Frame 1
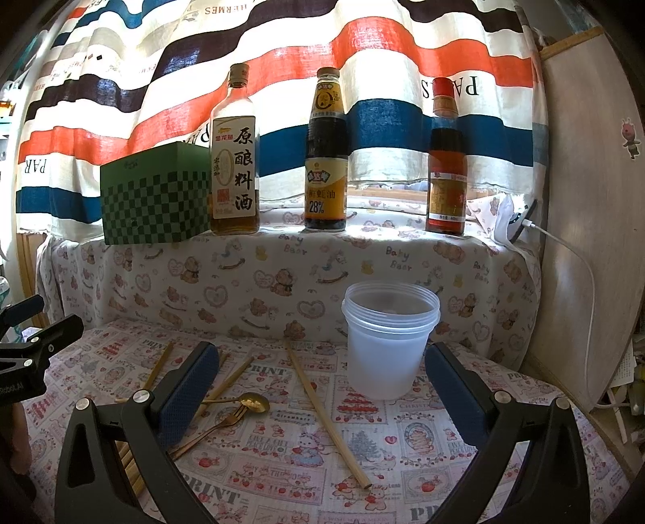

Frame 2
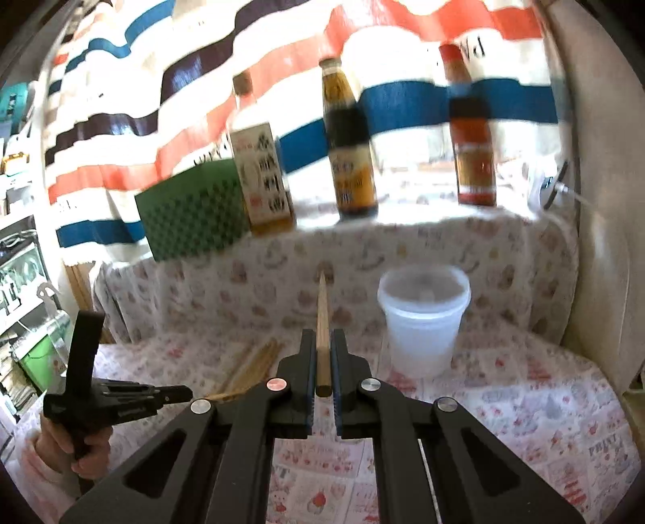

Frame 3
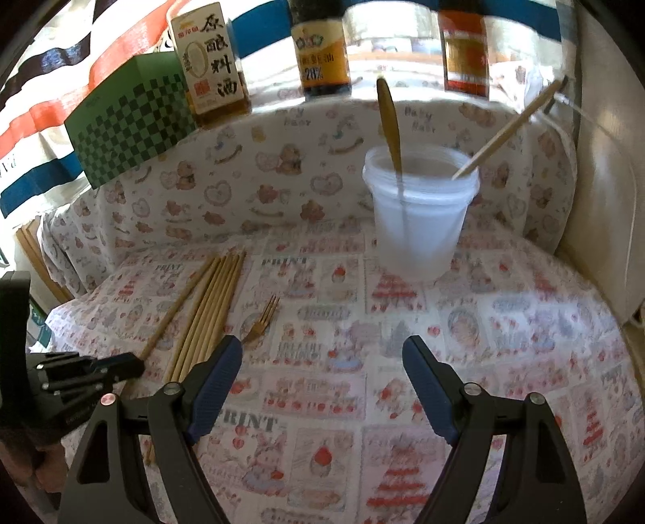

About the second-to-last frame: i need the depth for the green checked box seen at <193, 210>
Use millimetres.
Depth: 314 mm.

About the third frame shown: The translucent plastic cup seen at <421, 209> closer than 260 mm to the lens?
yes

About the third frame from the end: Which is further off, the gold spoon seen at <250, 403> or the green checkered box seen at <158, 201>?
The green checkered box lies farther out.

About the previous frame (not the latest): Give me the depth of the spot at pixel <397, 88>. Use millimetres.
Looks like 219 mm.

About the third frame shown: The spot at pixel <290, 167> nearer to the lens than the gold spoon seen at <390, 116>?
no

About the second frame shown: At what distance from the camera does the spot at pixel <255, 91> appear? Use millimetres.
The camera is 295 mm from the spot at pixel <255, 91>.

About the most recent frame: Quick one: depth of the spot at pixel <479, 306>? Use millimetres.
The spot at pixel <479, 306> sits about 185 mm away.

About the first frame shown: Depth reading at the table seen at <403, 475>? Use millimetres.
Somewhere near 137 mm.

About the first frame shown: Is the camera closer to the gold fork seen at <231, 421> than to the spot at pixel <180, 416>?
no

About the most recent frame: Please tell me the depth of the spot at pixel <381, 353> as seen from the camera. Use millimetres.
That's 174 mm.

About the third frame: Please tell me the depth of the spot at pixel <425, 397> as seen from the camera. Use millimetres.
The depth is 80 mm.

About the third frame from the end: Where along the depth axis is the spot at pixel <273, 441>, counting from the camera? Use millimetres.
Looks like 175 mm.

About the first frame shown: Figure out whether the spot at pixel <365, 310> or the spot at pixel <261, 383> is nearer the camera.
I'd say the spot at pixel <365, 310>.

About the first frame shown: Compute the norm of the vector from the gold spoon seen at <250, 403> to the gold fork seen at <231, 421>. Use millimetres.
Around 27 mm.

